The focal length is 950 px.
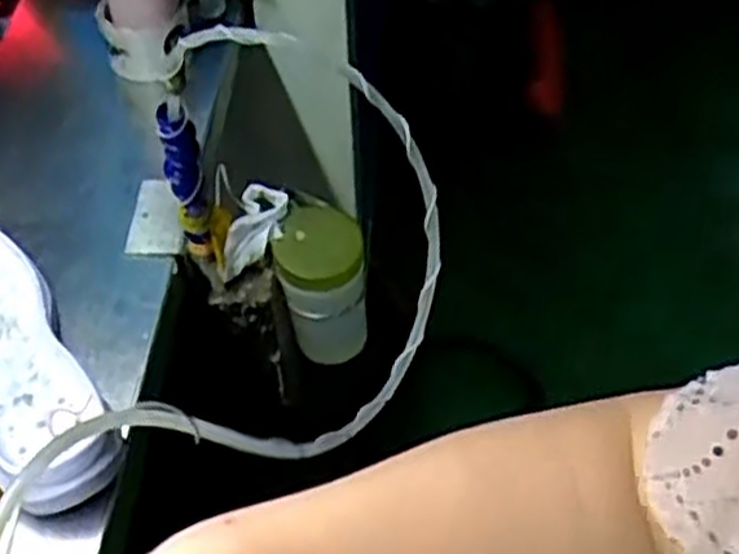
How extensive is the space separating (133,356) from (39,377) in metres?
0.068

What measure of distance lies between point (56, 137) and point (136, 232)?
0.476 feet

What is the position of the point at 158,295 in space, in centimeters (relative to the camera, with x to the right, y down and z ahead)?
(-16.1, 1.4, 71.6)

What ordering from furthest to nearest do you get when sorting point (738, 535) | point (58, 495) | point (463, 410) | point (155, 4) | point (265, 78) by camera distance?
1. point (463, 410)
2. point (265, 78)
3. point (155, 4)
4. point (58, 495)
5. point (738, 535)

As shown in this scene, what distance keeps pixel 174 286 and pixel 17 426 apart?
7.06 inches

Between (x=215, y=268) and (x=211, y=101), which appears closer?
(x=215, y=268)

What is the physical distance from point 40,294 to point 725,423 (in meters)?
0.525

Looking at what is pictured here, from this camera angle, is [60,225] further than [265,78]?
No

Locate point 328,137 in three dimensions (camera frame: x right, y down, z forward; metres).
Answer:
(-0.053, -0.177, 1.208)

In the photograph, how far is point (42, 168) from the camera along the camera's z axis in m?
0.793

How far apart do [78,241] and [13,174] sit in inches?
3.95

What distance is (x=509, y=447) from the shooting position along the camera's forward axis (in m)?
0.368

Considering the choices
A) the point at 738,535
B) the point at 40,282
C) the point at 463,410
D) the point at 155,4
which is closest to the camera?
the point at 738,535

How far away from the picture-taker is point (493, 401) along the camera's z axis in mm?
1556

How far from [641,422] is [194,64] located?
22.95 inches

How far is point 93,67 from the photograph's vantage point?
3.016 feet

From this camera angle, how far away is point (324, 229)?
81.2 centimetres

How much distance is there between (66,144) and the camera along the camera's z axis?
827 millimetres

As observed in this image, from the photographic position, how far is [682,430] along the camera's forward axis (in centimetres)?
33.5

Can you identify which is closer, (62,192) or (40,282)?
(40,282)

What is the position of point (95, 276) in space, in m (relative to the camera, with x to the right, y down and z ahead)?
(-0.212, -0.001, 0.726)

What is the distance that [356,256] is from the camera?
0.801m

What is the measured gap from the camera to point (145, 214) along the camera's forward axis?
2.529 feet
